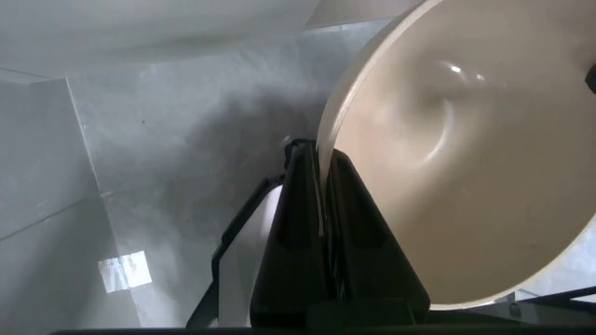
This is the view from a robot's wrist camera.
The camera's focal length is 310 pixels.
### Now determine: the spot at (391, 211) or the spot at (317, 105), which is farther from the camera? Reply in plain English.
Of the spot at (391, 211) and the spot at (317, 105), the one sitting further away is the spot at (317, 105).

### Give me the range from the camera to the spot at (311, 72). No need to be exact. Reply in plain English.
In camera coordinates, the spot at (311, 72) has a depth of 24 in.

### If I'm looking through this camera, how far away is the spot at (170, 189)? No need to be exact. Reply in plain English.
The z-distance from the camera to the spot at (170, 189) is 25 in.

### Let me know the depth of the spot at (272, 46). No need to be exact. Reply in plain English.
Along the camera's viewing axis, the spot at (272, 46) is 23 in out.

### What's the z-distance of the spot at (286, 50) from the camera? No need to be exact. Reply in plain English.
The z-distance from the camera to the spot at (286, 50) is 23 in.

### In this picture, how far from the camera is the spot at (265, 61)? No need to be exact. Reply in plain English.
The camera sees the spot at (265, 61) at a depth of 23 in.

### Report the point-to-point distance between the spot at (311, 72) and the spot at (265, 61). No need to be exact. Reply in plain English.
The distance of the spot at (311, 72) from the spot at (265, 61) is about 4 in.

